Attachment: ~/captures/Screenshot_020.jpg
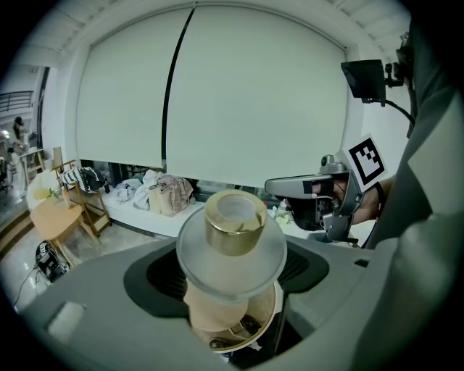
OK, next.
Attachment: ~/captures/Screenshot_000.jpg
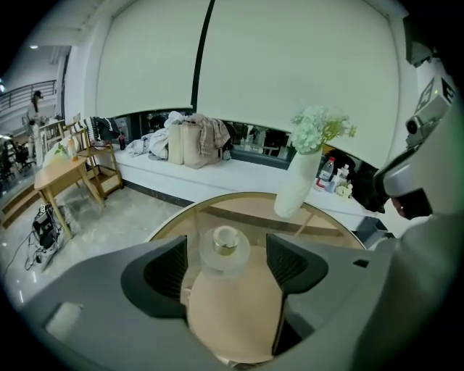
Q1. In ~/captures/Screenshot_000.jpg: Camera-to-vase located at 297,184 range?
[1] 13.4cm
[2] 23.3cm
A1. 2

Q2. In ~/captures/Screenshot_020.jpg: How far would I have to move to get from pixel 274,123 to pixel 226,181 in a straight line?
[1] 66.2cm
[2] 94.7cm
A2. 1

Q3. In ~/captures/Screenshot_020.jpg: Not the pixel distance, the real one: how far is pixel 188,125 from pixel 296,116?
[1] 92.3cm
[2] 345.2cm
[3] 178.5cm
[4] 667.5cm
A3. 1

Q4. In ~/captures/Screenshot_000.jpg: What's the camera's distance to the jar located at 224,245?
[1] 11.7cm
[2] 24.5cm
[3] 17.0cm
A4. 1

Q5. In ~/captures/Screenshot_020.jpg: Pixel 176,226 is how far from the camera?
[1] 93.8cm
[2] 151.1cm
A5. 1

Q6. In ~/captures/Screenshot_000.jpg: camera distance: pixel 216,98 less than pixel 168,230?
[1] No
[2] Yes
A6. 1

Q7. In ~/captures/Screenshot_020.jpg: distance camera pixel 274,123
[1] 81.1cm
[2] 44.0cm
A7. 1

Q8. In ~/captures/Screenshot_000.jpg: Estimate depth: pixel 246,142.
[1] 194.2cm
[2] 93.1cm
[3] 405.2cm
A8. 2

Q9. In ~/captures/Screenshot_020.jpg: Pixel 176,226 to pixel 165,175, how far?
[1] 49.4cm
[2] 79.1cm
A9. 1

